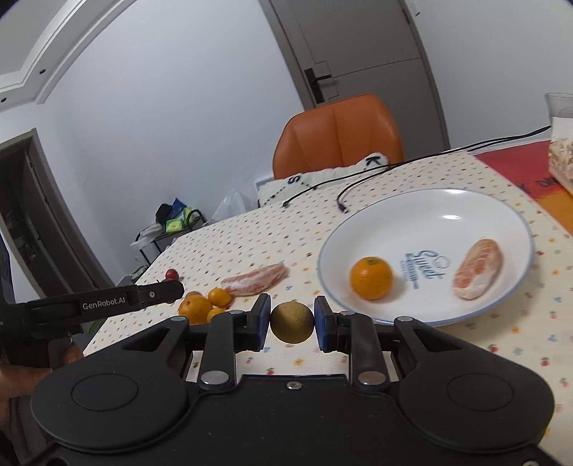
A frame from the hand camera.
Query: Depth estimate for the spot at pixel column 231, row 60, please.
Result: 1.424 m
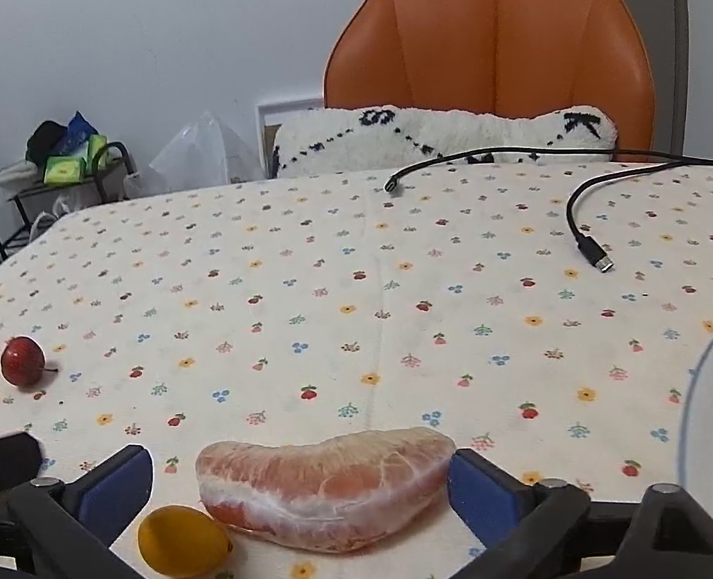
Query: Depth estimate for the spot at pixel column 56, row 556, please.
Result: 0.057 m
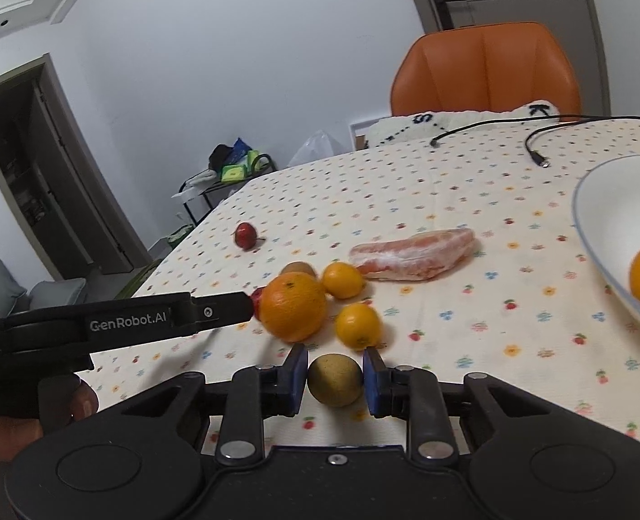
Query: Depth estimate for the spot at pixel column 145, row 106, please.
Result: 1.896 m
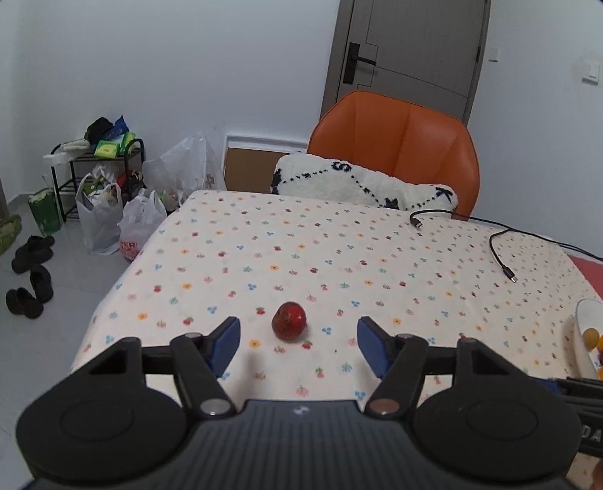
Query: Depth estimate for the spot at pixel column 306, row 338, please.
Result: 0.201 m
